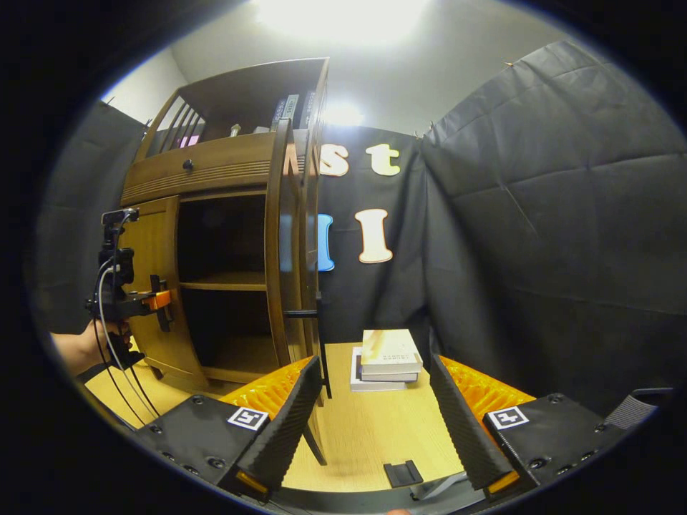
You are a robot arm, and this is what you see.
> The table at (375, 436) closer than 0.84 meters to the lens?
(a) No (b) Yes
(b) Yes
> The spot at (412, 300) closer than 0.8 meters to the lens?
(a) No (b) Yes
(a) No
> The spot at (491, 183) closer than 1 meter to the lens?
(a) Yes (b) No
(a) Yes
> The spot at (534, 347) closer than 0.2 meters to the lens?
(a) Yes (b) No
(b) No
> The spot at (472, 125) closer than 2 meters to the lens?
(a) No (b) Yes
(b) Yes
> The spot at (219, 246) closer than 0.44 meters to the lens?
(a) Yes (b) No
(b) No
